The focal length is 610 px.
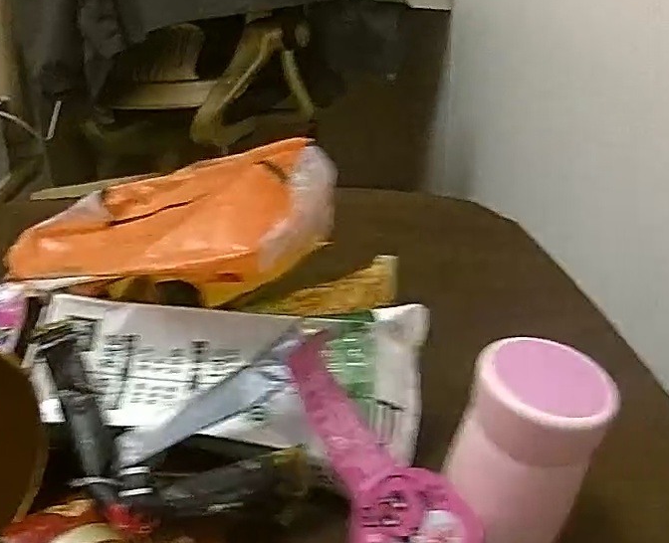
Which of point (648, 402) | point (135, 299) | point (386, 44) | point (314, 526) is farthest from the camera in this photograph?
point (386, 44)

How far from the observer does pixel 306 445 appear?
0.21m

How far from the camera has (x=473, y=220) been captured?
493 millimetres

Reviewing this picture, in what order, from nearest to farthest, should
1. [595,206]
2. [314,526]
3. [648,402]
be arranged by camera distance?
1. [314,526]
2. [648,402]
3. [595,206]

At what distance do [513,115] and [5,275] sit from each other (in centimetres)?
86.6

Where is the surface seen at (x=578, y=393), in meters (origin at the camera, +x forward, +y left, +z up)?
(0.191, -0.082, -0.037)

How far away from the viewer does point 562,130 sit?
0.81m

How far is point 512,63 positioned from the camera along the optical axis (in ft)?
3.20

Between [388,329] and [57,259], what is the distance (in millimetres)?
150

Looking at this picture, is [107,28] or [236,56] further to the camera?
[236,56]

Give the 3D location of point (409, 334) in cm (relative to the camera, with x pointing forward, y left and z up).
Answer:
(24.1, -2.9, -2.4)

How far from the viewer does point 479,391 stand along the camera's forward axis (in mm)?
197

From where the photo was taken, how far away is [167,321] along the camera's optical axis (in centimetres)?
22.9

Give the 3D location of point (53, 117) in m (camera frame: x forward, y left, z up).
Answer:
(1.231, 0.596, 0.365)

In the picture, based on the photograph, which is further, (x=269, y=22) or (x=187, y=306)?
(x=269, y=22)

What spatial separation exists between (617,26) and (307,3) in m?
0.52

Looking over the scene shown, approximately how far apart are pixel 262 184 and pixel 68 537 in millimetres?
154

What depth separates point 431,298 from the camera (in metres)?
0.37

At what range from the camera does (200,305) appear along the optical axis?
9.59 inches

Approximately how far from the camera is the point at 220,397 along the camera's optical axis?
202 mm

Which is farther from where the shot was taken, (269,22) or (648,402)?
(269,22)

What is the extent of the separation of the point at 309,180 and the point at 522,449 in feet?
0.43

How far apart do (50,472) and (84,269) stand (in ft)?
0.28
